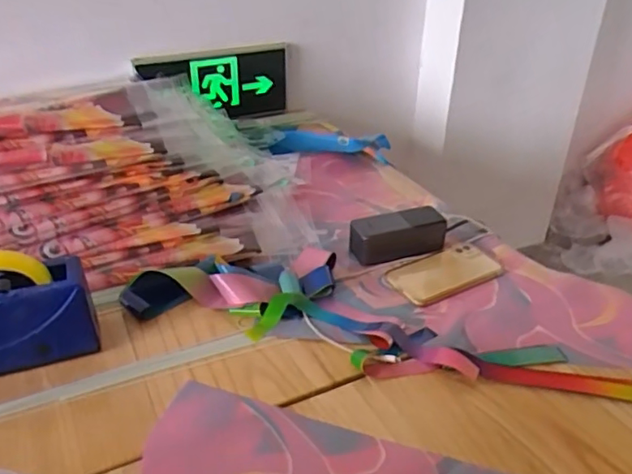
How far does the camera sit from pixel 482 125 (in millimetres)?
1588

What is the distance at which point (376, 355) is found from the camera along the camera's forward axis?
631 mm

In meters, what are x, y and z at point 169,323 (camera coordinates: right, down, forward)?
(-0.180, 0.106, 0.680)

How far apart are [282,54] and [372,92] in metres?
0.391

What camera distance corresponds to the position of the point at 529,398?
1.947ft

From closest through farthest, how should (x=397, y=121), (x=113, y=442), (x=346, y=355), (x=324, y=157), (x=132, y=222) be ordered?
1. (x=113, y=442)
2. (x=346, y=355)
3. (x=132, y=222)
4. (x=324, y=157)
5. (x=397, y=121)

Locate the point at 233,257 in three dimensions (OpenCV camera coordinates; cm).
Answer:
(-11.4, 2.8, 77.1)

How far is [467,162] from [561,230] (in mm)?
387

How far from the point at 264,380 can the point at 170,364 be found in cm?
10.7

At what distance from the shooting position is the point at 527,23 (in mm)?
1457

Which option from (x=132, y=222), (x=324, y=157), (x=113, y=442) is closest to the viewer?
(x=113, y=442)

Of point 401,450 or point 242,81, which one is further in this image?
point 242,81

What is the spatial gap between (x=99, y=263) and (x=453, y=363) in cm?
46.4

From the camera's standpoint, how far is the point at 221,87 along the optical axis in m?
1.192

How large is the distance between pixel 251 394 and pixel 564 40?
4.401 ft

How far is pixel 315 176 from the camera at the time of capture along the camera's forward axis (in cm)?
101.9

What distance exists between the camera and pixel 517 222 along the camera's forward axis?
1.683 meters

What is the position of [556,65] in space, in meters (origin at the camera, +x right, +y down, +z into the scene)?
(0.631, -0.453, 1.525)

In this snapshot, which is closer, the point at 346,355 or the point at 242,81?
the point at 346,355

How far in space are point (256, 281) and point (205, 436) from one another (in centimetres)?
22.3

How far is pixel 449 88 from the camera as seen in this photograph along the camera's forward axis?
1.523 m

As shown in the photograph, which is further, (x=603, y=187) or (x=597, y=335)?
(x=603, y=187)

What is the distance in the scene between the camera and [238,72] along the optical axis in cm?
120.3
